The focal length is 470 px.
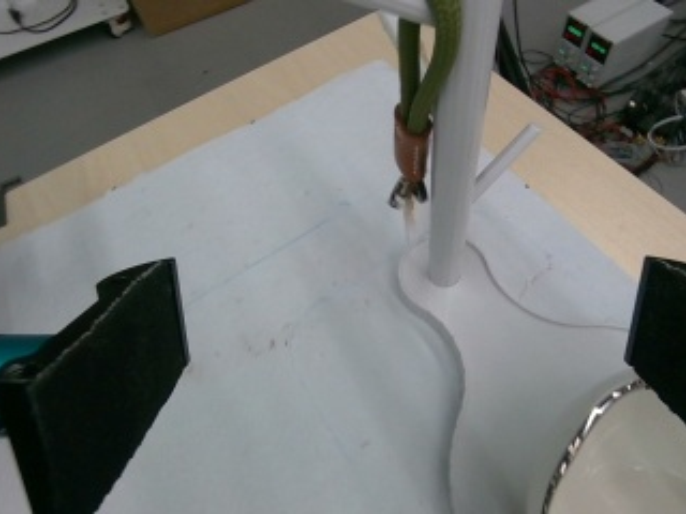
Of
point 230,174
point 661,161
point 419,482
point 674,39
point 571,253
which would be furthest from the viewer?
point 674,39

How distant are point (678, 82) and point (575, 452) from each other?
53.78 inches

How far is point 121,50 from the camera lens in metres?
1.586

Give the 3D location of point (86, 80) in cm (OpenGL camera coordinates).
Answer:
(-82.9, 57.4, -152.2)

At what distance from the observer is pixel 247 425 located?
0.897ft

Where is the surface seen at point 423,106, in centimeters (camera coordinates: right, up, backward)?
(2.8, 5.2, -15.8)

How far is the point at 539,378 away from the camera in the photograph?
0.820 feet

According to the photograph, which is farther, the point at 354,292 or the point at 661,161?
the point at 661,161

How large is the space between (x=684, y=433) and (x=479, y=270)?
133 mm

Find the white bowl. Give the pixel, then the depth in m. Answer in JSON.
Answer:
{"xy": [629, 459], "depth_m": 0.210}

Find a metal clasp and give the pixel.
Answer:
[399, 191]

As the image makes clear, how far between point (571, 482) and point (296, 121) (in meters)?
0.326

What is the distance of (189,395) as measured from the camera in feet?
0.941

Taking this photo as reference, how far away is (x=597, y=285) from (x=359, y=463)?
0.590 ft

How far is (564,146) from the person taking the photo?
370mm

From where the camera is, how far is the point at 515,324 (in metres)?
0.268

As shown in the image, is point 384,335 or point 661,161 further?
point 661,161

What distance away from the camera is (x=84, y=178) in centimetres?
42.1

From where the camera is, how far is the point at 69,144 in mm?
1379

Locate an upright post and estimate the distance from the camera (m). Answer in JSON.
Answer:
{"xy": [459, 161], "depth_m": 0.186}
